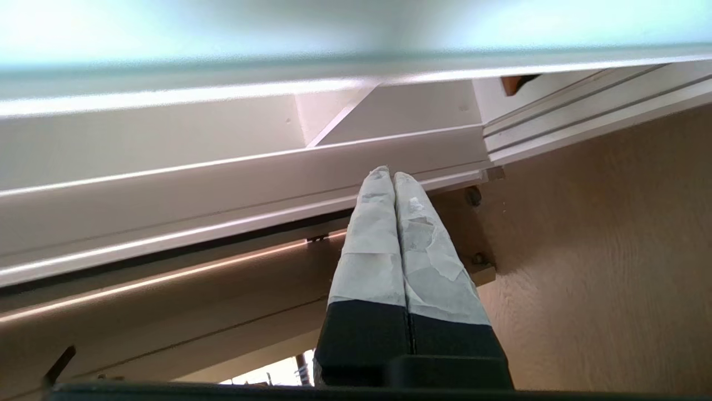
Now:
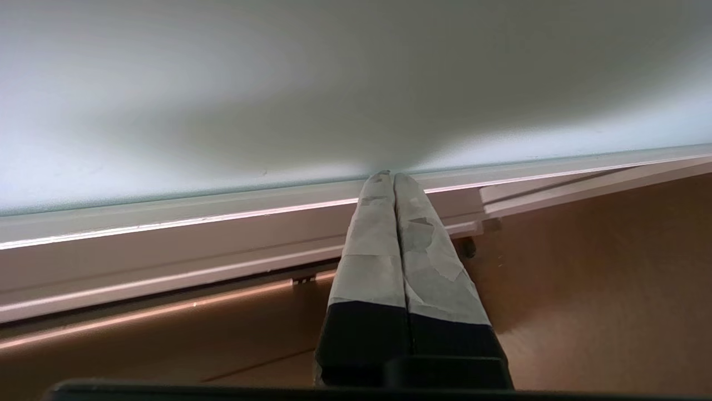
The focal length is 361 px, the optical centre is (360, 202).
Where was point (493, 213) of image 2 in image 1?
[497, 160]
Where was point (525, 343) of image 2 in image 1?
[528, 281]
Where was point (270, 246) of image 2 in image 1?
[292, 198]
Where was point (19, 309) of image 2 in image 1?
[80, 259]
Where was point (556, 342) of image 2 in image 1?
[557, 276]
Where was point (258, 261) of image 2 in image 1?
[282, 212]
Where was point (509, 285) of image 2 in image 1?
[512, 229]
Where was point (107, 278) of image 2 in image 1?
[151, 230]
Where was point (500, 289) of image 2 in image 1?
[505, 233]
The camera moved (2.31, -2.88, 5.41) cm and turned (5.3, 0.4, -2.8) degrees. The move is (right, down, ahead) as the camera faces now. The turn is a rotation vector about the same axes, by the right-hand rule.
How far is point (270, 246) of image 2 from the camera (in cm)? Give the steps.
Same point in image 1: (292, 198)
Lens distortion: small
With the camera's turn undone = (292, 198) rotated by (-5.3, -0.4, 2.8) degrees = (289, 228)
Disparity in x = 289 − 270 = 19 px
Pixels from centre = 289 − 360 = -71 px
Depth = (focal length × move right − pixels from centre × move ahead) / disparity = (361 × 2.31 − (-71) × 5.41) / 19 = (833.91 − (-384.11)) / 19 = 1218.02 / 19 = 64.1 cm
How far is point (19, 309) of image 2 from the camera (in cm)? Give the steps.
Same point in image 1: (80, 259)
Lens distortion: small
With the camera's turn undone = (80, 259) rotated by (-5.3, -0.4, 2.8) degrees = (68, 280)
Disparity in x = 68 − 19 = 49 px
Pixels from centre = 68 − 360 = -292 px
Depth = (focal length × move right − pixels from centre × move ahead) / disparity = (361 × 2.31 − (-292) × 5.41) / 49 = (833.91 − (-1579.72)) / 49 = 2413.63 / 49 = 49.3 cm
